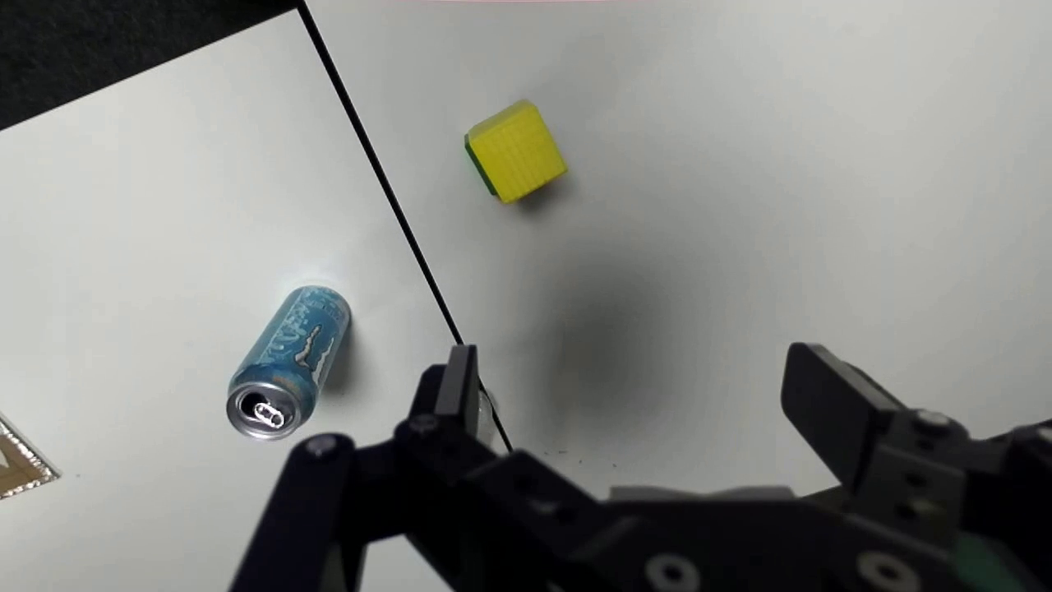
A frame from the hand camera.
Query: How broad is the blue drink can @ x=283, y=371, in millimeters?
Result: Approx. 61 mm
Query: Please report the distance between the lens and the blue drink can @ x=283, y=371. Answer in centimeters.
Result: Approx. 42.5 cm
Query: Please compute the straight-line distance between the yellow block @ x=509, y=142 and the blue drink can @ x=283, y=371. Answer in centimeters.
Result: Approx. 24.0 cm
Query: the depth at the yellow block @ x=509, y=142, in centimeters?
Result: Approx. 36.6 cm
